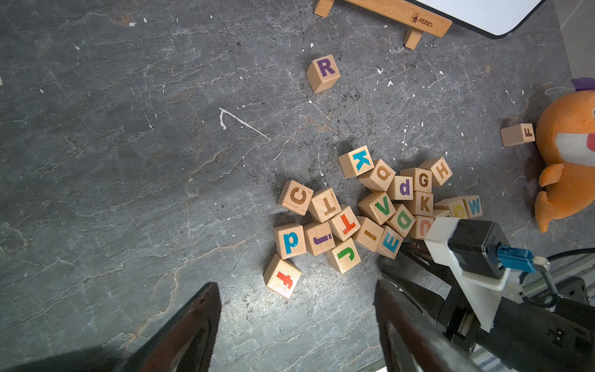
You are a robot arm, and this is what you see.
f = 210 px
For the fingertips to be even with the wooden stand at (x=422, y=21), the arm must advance 28.2 cm.
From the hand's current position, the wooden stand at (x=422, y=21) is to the right.
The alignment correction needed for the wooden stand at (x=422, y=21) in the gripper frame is 17.2 cm right and 13.9 cm up.
